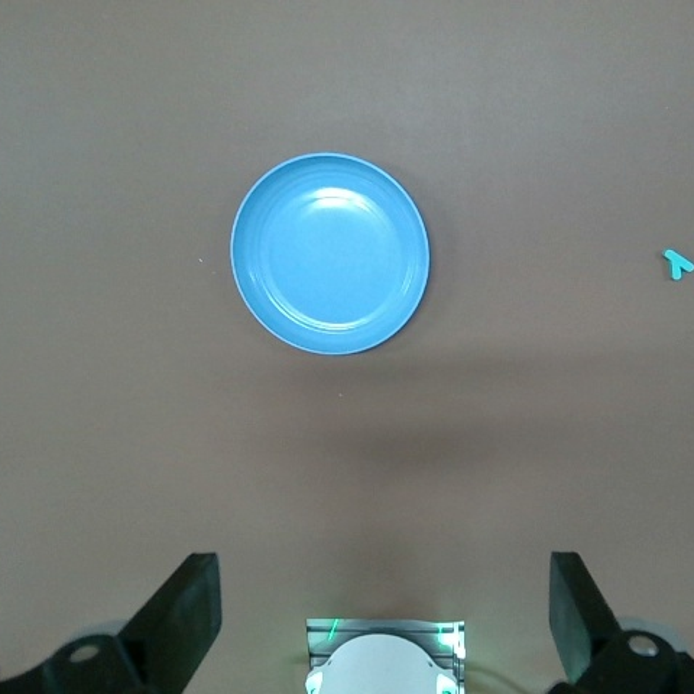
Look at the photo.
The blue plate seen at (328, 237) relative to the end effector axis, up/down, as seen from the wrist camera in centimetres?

That's 14.3 centimetres up, gripper frame.

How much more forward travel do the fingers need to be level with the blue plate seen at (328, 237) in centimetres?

About 41.2 centimetres along the axis.

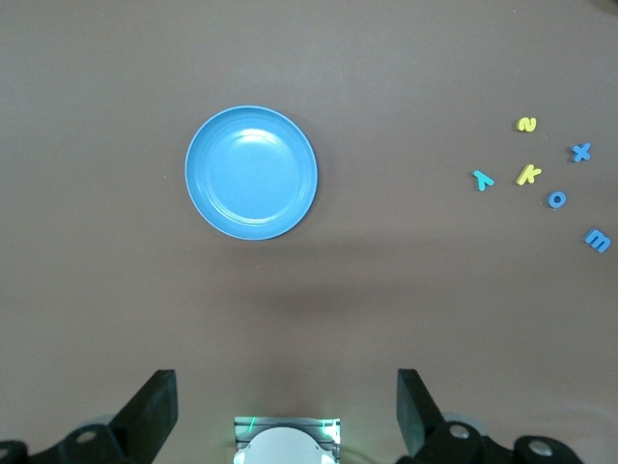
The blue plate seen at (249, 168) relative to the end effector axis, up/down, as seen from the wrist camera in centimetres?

That's 12.8 centimetres up, gripper frame.

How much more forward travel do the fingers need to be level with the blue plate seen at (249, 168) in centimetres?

About 41.5 centimetres along the axis.

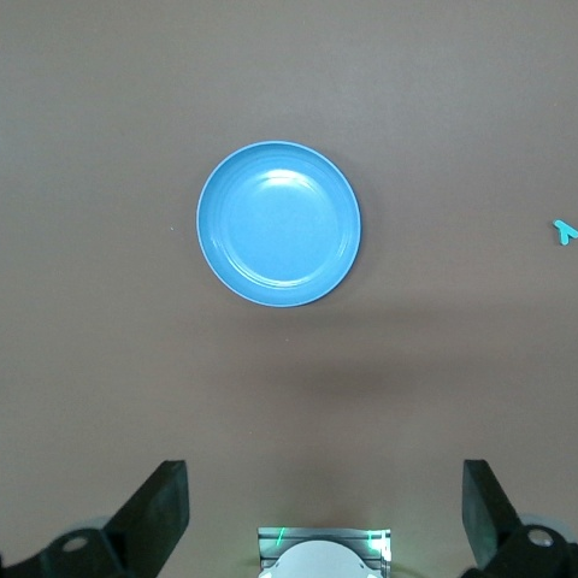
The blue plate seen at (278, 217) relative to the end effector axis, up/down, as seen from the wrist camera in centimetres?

That's 12.0 centimetres up, gripper frame.

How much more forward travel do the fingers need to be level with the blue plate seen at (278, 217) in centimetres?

About 41.8 centimetres along the axis.

